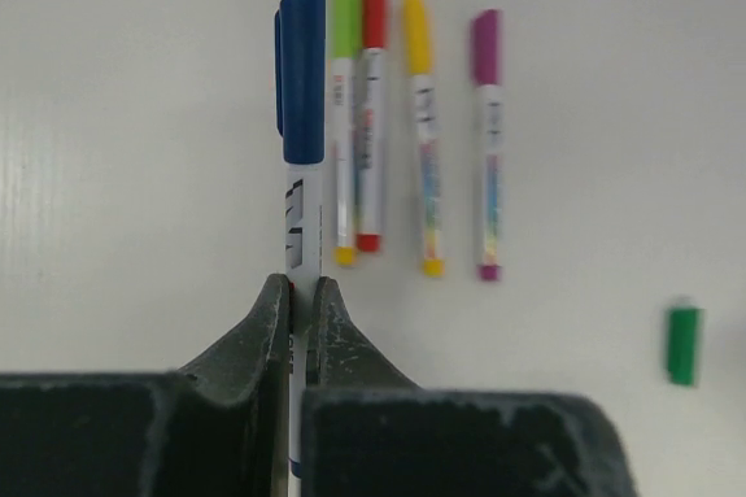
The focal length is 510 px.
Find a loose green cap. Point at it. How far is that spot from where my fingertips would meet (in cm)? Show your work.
Where the fingertips would meet: pixel (333, 293), depth ≈ 14.9 cm
Loose green cap: pixel (684, 345), depth ≈ 25.7 cm
Ahead = object depth - fingertip depth = 25.7 - 14.9 = 10.8 cm
Right of the fingertips ≈ 18.1 cm
Down from the fingertips ≈ 4.1 cm
Total distance = √(ahead² + right² + down²) = √(10.8² + 18.1² + 4.1²) = 21.5 cm
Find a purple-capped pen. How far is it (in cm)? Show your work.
Position in the image: (488, 148)
Edges: (484, 12), (491, 281)
Apparent size = √((491 - 484)² + (281 - 12)²) = 269 px
Real size ≈ 13.8 cm
Depth = focal length · real size / apparent size = 510 · 13.8 / 269 = 26.2 cm
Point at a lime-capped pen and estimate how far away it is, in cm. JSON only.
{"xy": [344, 129], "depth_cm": 24.0}
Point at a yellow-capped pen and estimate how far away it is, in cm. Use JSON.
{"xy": [424, 142], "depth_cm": 24.7}
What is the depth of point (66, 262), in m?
0.22
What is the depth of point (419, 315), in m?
0.24
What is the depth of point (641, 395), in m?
0.26
